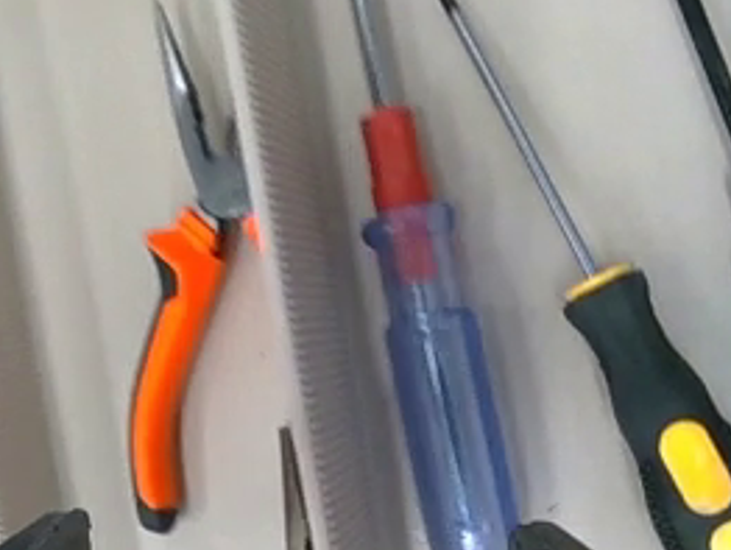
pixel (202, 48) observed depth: 13.0 in.
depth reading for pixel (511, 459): 9.7 in.
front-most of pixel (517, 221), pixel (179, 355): Pixel (517, 221).
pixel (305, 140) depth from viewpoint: 9.6 in.
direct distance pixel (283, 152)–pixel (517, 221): 2.2 in.
